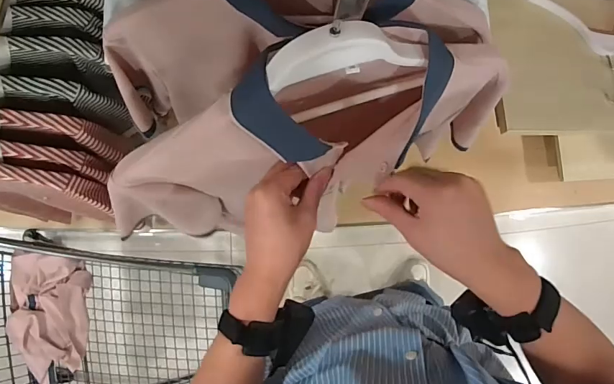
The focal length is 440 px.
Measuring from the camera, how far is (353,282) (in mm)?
1452

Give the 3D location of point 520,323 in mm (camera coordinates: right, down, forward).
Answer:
(188, 122, 353)

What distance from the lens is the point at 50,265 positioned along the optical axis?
895 millimetres

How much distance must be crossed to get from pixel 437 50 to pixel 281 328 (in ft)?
1.011

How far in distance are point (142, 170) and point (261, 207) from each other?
0.115m

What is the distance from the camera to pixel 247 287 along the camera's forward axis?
1.313 ft

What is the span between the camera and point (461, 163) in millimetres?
1555

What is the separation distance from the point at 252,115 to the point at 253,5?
121 mm

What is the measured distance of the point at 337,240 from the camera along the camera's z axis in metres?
1.428

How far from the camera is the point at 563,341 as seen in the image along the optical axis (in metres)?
0.335

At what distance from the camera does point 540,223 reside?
4.910 ft

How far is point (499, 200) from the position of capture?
5.021 feet

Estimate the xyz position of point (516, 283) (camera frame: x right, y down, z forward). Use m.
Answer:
(0.178, 0.082, 0.346)

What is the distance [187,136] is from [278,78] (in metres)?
0.101

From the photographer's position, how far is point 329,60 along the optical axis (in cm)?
31.0

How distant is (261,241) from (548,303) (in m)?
0.265

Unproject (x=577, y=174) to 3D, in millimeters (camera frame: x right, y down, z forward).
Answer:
(988, -51, 1409)
